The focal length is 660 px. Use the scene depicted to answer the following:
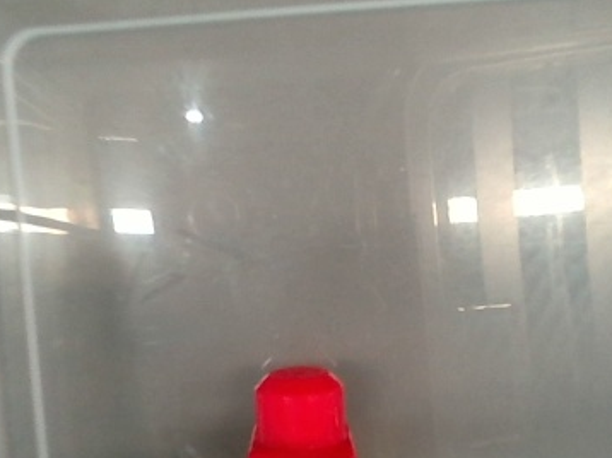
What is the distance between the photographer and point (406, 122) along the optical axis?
0.22 metres

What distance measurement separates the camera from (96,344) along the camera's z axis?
0.720ft

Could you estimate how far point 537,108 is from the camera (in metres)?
0.22

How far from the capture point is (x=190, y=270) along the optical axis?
220 millimetres

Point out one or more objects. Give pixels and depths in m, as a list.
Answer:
- box [161, 305]: 0.220 m

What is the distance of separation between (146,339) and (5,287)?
0.168ft

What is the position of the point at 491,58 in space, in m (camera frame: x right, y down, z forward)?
(0.060, -0.055, 0.221)

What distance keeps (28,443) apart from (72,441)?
16 mm

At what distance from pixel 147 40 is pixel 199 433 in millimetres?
132

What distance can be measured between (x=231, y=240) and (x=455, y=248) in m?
0.07

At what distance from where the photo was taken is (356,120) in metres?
0.22

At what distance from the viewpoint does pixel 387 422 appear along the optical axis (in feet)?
0.72

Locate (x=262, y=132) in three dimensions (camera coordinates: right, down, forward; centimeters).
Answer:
(-1.5, -3.1, 22.0)

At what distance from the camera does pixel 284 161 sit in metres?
0.22

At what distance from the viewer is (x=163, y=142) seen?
0.22 m
